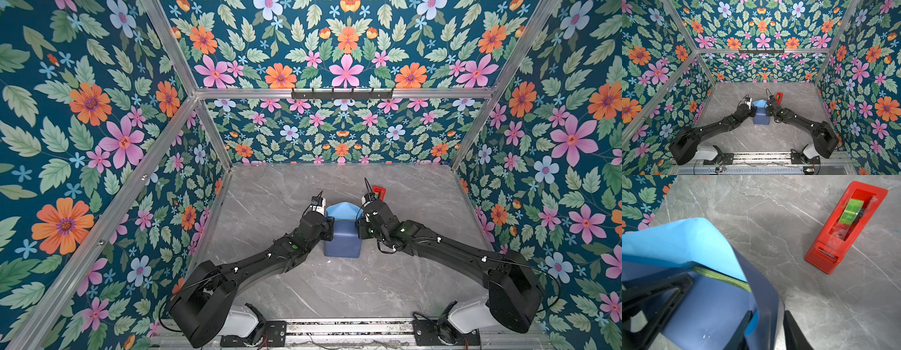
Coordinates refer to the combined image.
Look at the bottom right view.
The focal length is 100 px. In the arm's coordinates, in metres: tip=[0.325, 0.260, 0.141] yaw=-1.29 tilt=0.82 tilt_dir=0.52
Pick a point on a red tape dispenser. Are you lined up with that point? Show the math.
Red tape dispenser: at (845, 224)
Spot straight below the gripper: (782, 303)
Gap right in the picture ≈ 0.124 m
Gap up in the picture ≈ 0.126 m
Picture right, in the arm's axes = (cos(yaw), sin(yaw)) = (cos(-1.29), sin(-1.29)) = (0.277, -0.961)
Picture up, in the arm's axes = (-sin(yaw), cos(yaw)) = (0.961, 0.277)
Move = gap right * picture right + gap up * picture up = 0.124 * (0.277, -0.961) + 0.126 * (0.961, 0.277) = (0.155, -0.084) m
New position = tip + move = (0.325, 0.260) + (0.155, -0.084) = (0.480, 0.176) m
Distance to move = sqrt(0.155^2 + (-0.084)^2) = 0.176 m
Lined up (within 0.02 m)? 0.176 >= 0.02, so no
